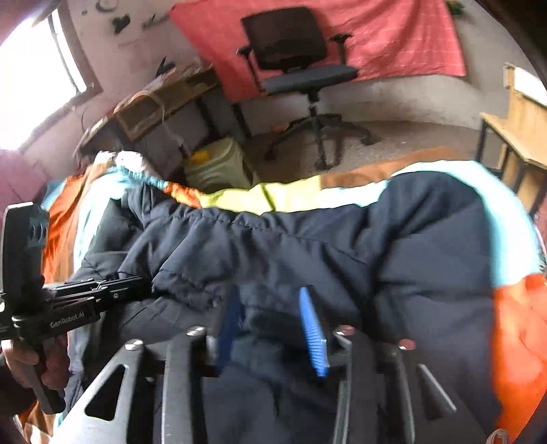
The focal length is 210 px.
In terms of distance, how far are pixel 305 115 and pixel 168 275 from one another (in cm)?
160.9

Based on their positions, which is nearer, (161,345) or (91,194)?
(161,345)

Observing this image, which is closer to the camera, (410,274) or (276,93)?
(410,274)

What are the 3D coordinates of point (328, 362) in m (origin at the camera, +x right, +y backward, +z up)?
(0.021, -0.063, -0.044)

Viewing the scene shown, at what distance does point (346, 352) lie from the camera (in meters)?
0.066

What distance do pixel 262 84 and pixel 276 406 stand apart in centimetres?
117.9

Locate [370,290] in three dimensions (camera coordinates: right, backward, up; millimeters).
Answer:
(71, -134, -37)

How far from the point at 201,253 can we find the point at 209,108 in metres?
1.818

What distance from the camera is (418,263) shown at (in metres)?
0.131

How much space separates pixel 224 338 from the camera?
8.0cm

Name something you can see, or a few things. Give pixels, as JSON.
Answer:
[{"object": "bed", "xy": [516, 328]}]

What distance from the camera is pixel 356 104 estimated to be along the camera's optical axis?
1223mm

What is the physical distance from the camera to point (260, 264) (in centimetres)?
15.4

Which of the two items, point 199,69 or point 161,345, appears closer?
point 161,345

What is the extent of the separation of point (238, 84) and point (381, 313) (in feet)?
5.225

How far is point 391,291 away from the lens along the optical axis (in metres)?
0.133

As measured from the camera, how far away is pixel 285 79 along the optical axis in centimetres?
84.2

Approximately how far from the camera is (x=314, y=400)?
8.1 cm
